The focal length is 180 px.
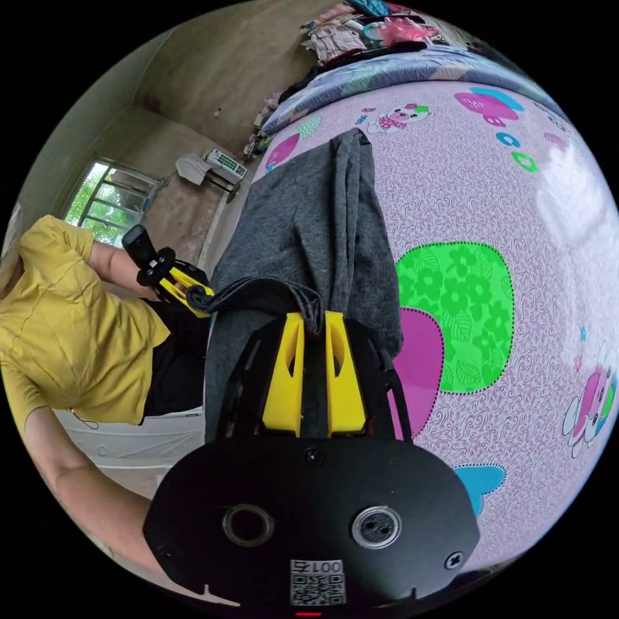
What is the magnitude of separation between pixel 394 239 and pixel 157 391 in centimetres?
71.4

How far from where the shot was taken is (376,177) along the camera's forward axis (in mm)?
217

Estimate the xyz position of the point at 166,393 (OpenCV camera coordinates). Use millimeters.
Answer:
(-469, 250, 444)

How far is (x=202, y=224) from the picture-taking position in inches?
96.23

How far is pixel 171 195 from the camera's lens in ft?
6.295

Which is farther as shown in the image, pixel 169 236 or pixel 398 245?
pixel 169 236

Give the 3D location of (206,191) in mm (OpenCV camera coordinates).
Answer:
(-1778, -2085, 2327)

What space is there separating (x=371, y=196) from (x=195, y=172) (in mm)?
3129

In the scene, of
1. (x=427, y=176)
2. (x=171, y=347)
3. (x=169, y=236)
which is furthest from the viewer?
(x=169, y=236)

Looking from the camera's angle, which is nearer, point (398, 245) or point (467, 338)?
point (467, 338)

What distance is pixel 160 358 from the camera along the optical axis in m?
0.456

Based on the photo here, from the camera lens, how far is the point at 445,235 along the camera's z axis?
155 millimetres

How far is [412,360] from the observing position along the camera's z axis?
0.162 metres

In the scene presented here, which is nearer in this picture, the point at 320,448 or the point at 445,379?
the point at 320,448

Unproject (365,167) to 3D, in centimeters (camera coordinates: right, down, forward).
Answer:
(8.2, -22.4, 21.3)

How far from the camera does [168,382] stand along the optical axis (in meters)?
0.457

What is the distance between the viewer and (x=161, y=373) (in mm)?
445

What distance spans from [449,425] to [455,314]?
0.357ft

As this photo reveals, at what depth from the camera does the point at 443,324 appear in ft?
0.489

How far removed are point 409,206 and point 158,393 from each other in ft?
2.485

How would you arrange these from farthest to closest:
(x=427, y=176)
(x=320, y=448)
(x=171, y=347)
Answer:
1. (x=171, y=347)
2. (x=427, y=176)
3. (x=320, y=448)

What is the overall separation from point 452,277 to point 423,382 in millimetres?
108

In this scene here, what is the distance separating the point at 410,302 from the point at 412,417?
11.8cm
